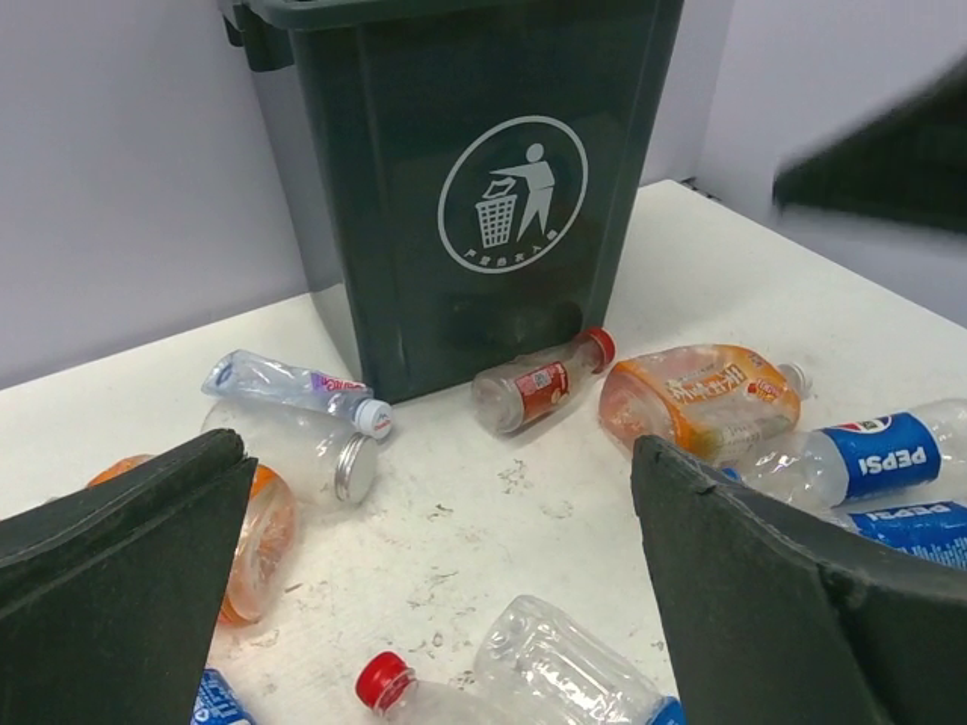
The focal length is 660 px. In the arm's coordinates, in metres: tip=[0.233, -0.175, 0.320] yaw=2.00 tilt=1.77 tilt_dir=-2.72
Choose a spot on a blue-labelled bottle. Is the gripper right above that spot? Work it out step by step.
Blue-labelled bottle: at (851, 461)
Going straight down, the gripper lands: below the picture
Offset right in the picture ≈ 0.292 m
Offset up in the picture ≈ 0.225 m
Picture right, in the arm's axes = (cos(yaw), sin(yaw)) = (cos(2.00), sin(2.00)) = (-0.416, 0.909)
Picture up, in the arm's axes = (-sin(yaw), cos(yaw)) = (-0.909, -0.416)
Move = offset right · picture right + offset up · picture up = 0.292 · (-0.416, 0.909) + 0.225 · (-0.909, -0.416) = (-0.326, 0.172) m
New position = tip + move = (0.233, -0.175) + (-0.326, 0.172) = (-0.093, -0.003) m
Distance to move = √((-0.326)² + 0.172²) = 0.369 m
Lined up (within 0.02 m)? 0.369 ≥ 0.02, so no
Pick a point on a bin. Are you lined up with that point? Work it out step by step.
Bin: at (460, 112)
Going straight down, the gripper lands: below the picture
Offset right in the picture ≈ 0.004 m
Offset up in the picture ≈ 0.337 m
Picture right, in the arm's axes = (cos(yaw), sin(yaw)) = (cos(2.00), sin(2.00)) = (-0.416, 0.909)
Picture up, in the arm's axes = (-sin(yaw), cos(yaw)) = (-0.909, -0.416)
Move = offset right · picture right + offset up · picture up = 0.004 · (-0.416, 0.909) + 0.337 · (-0.909, -0.416) = (-0.308, -0.137) m
New position = tip + move = (0.233, -0.175) + (-0.308, -0.137) = (-0.075, -0.312) m
Distance to move = √((-0.308)² + (-0.137)²) = 0.337 m
Lined up (within 0.02 m)? 0.337 ≥ 0.02, so no
